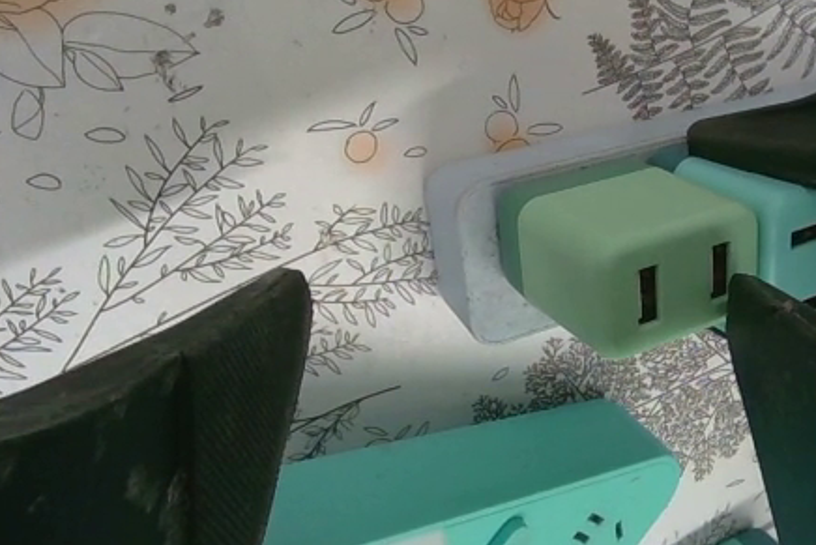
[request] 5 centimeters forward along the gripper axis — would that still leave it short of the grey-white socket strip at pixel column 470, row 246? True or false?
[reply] false
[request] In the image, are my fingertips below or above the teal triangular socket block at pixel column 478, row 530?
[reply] above
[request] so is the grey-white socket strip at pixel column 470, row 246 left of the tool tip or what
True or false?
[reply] true
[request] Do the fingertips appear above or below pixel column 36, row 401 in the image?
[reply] above
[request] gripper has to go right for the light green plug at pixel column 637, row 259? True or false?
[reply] true
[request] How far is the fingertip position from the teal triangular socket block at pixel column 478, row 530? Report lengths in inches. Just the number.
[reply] 2.7
